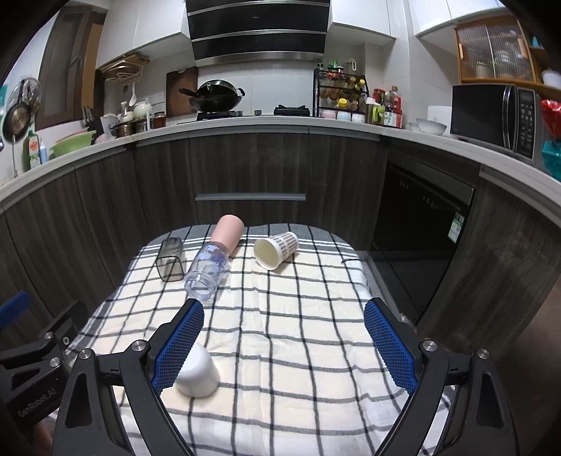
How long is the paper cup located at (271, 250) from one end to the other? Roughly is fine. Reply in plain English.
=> Approximately 0.10 meters.
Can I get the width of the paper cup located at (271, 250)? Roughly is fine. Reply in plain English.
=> Around 0.06 meters, I'd say.
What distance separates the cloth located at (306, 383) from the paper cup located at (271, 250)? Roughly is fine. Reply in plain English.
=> Just about 0.27 meters.
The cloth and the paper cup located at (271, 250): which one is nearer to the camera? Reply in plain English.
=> The cloth is closest.
